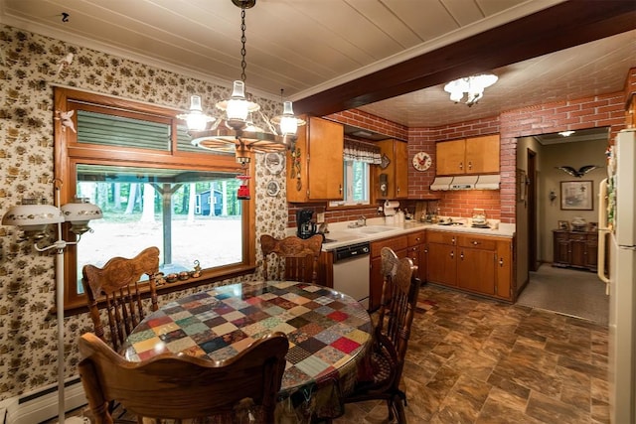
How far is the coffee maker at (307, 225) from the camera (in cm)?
313.1
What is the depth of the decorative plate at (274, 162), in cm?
296.6
